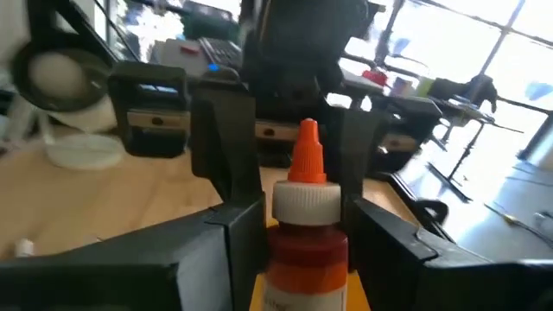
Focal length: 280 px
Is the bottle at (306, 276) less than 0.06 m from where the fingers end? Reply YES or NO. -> YES
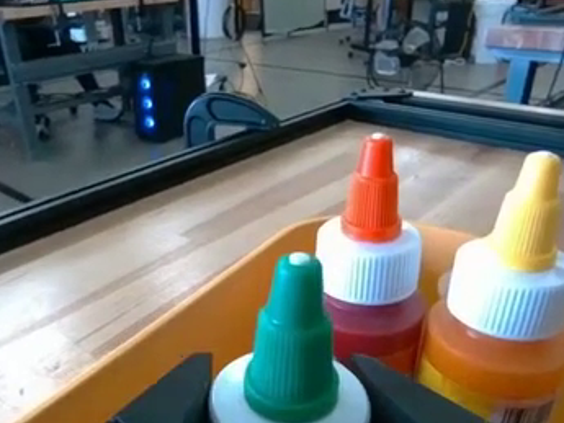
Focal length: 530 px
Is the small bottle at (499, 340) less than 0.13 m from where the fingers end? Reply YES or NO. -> YES
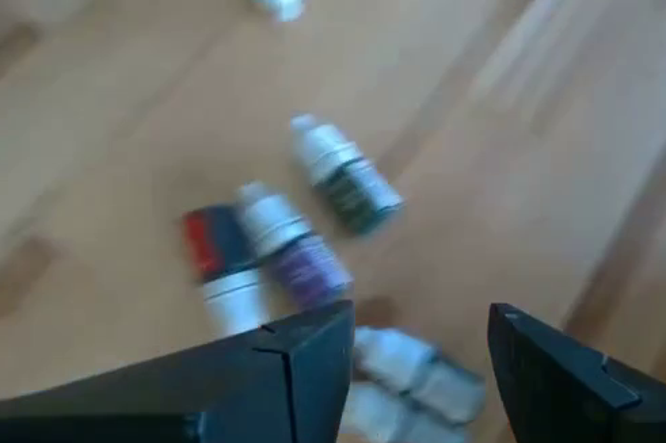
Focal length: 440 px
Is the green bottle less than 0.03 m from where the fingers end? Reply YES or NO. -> NO
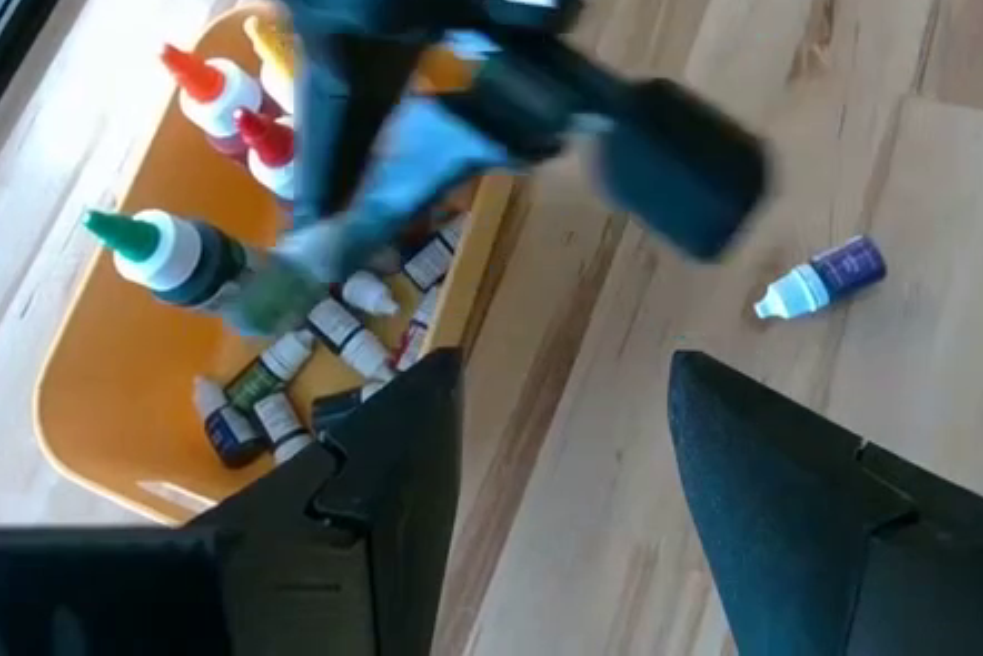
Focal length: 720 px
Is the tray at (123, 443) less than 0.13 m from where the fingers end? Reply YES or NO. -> NO
